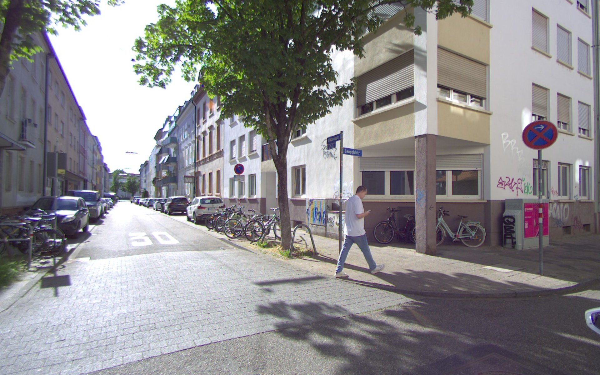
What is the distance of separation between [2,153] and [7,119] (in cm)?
188

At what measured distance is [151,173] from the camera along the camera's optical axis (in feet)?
255

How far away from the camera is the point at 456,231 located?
955 centimetres

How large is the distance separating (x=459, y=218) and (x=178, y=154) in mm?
40466

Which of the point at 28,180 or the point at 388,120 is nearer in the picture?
the point at 388,120

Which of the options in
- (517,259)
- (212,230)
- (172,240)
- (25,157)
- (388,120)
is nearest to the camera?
(517,259)

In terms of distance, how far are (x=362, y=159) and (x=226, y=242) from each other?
5.47 m

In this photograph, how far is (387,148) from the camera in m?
10.5

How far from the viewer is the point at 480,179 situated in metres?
9.83

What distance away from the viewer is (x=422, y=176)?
819 cm

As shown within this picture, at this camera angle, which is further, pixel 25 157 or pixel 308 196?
pixel 25 157

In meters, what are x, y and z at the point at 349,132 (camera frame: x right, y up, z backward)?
(1.66, 1.93, -10.75)

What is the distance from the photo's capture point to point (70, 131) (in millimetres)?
35706

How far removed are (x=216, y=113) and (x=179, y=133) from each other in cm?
3702

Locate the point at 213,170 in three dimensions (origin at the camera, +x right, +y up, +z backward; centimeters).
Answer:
(-761, 156, -2650)

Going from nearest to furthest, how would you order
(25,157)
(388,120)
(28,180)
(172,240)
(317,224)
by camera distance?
1. (388,120)
2. (172,240)
3. (317,224)
4. (25,157)
5. (28,180)

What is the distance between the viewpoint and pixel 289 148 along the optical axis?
47.8ft

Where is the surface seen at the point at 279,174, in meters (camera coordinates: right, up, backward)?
(-0.65, 0.43, -8.84)

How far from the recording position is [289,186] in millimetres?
14648

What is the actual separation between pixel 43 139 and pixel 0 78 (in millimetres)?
22192

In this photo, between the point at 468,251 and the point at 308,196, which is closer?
the point at 468,251

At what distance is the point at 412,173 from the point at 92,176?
236 feet

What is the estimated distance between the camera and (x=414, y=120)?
8.37 meters
